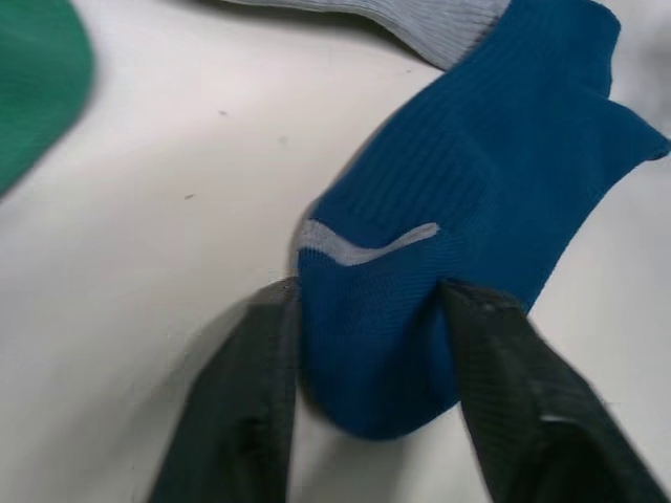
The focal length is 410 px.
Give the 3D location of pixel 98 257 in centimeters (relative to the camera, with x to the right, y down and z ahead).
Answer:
(-5.4, 0.2, 9.2)

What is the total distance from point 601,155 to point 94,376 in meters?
0.179

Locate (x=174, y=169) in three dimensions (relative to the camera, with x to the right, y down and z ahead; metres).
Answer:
(-0.042, -0.021, 0.107)

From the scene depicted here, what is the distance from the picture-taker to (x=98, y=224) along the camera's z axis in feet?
0.309

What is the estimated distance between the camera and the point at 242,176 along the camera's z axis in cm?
11.3

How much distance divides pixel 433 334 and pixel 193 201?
6.8cm

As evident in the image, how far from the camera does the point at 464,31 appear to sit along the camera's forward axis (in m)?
0.175

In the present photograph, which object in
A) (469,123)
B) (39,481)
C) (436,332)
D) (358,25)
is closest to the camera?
(39,481)

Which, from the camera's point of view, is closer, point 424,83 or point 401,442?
point 401,442

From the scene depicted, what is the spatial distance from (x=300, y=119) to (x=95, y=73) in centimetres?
5.7

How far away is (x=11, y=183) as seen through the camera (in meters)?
0.087

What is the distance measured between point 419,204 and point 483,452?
0.061m

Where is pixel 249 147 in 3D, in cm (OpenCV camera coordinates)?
(-2.5, -2.9, 11.8)

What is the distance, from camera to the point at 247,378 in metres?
0.063

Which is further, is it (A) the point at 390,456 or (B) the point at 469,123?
(B) the point at 469,123

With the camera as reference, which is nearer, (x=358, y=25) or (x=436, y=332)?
(x=436, y=332)

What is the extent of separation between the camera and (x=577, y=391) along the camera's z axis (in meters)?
0.061

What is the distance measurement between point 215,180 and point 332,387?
0.061 metres

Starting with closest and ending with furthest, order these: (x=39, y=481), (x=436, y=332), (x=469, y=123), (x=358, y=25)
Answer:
(x=39, y=481) < (x=436, y=332) < (x=469, y=123) < (x=358, y=25)

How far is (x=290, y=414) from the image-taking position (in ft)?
0.233

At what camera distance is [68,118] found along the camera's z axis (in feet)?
0.313

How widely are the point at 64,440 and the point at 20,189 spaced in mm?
54

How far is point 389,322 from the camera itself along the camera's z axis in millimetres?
93
